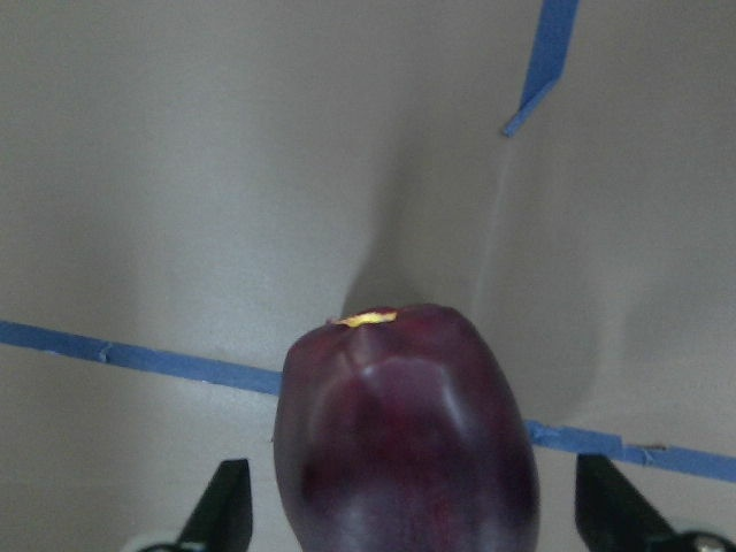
### What's the depth of the point at [378, 48] in this frame, in centimetres?
I'd say 16.0 centimeters.

### Report the depth value at the point at [150, 139]. Use centimetres.
The depth is 17.8 centimeters.

### Can you tell how far the point at [414, 196] is from the camera, in centimetres?
Somewhere near 17.1 centimeters.

### Give me the depth of the point at [45, 178]. Use centimetres.
I'd say 18.7 centimeters.

